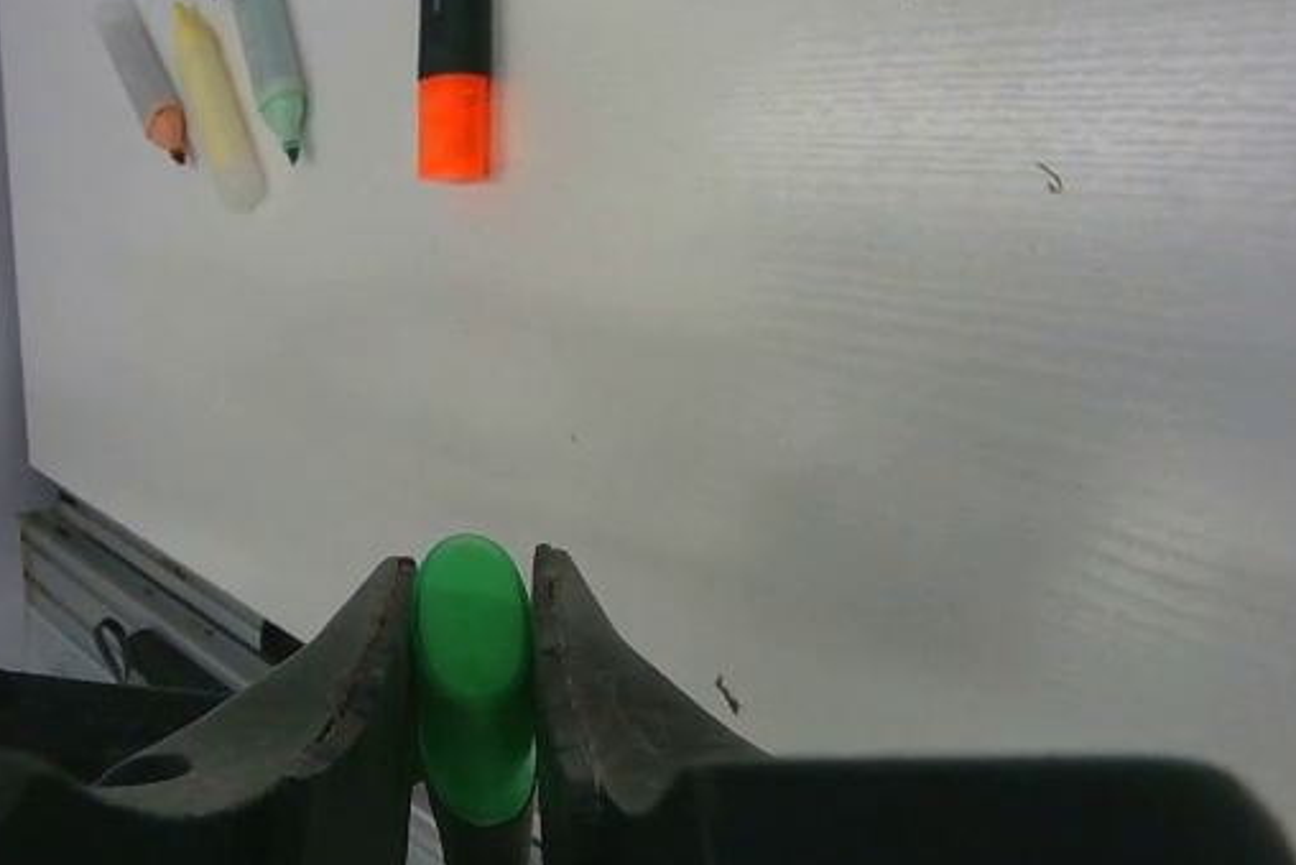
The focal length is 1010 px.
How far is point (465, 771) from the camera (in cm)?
12.9
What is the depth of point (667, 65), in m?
0.281
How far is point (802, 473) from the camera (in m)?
0.270
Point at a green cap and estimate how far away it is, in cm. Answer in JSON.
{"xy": [473, 685], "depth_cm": 12.5}
